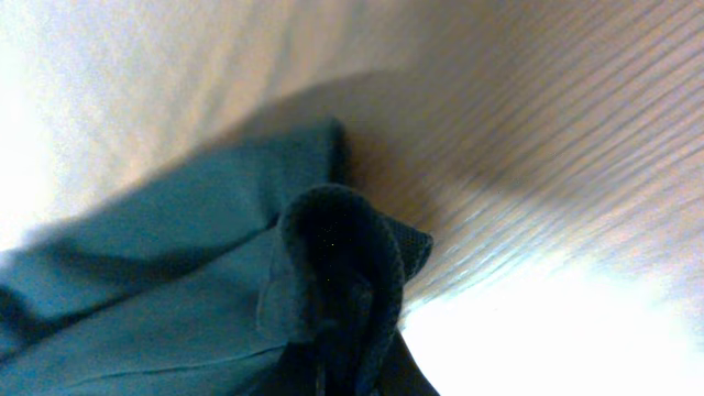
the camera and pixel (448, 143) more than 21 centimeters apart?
No.
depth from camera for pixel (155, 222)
Roughly 19.6 centimeters from the viewpoint.
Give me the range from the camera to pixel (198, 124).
Estimated at 17.7 centimeters.
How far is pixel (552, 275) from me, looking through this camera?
It's 12.4 centimeters away.
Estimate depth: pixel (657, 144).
10.9 centimeters from the camera.
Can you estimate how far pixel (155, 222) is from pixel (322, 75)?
Best guess: 12.5 centimeters.
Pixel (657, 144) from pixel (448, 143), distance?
About 6.3 centimeters, straight-line.
